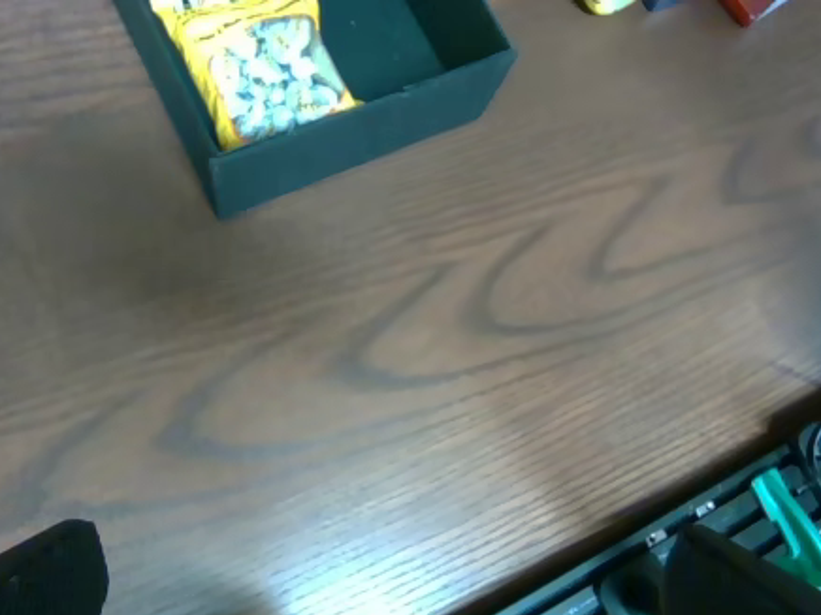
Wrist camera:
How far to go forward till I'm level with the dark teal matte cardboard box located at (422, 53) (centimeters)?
42.4 cm

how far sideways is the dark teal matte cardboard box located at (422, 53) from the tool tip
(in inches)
1.3 in right

